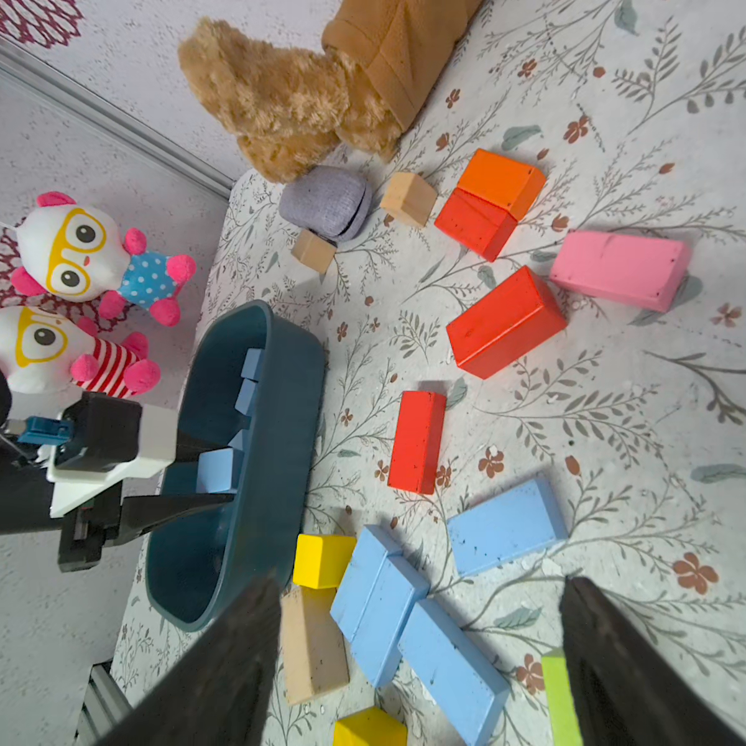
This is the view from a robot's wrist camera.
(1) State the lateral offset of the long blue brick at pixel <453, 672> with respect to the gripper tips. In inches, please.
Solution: Right by 0.6 in.
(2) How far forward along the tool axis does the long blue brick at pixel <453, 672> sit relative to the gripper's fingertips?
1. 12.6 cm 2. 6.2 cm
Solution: 2
